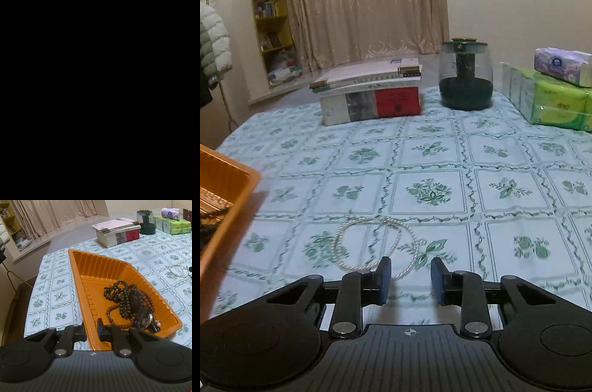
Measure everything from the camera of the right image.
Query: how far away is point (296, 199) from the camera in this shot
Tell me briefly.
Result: Close to 277 mm.
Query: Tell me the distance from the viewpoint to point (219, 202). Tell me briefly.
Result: Roughly 270 mm from the viewpoint.
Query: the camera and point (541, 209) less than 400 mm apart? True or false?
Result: True.
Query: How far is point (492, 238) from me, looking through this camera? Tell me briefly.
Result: Looks like 190 mm.
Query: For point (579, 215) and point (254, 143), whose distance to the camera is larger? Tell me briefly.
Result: My answer is point (254, 143).
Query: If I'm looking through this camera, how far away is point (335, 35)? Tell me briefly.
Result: The depth is 1567 mm.
